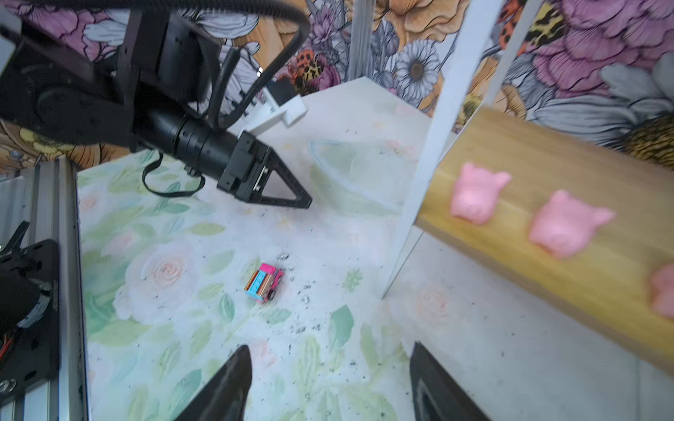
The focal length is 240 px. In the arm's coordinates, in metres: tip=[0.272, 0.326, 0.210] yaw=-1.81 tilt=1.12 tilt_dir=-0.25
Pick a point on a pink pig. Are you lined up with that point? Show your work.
Pink pig: pixel (567, 221)
Where the gripper would land if it went straight down: (327, 394)
Offset right in the picture: about 0.158 m
Offset up in the picture: about 0.075 m
Picture right, in the arm's axes = (cos(yaw), sin(yaw)) = (cos(-1.81), sin(-1.81)) = (-0.237, -0.972)
Picture up, in the arm's axes = (-sin(yaw), cos(yaw)) = (0.972, -0.237)
Move = offset right * picture right + offset up * picture up = 0.158 * (-0.237, -0.972) + 0.075 * (0.972, -0.237) = (0.035, -0.171) m
Target = tip + move = (0.272, 0.326) + (0.035, -0.171) = (0.307, 0.155) m
Length of the move = sqrt(0.035^2 + (-0.171)^2) = 0.175 m
Lined up (within 0.02 m)? 0.175 >= 0.02, so no
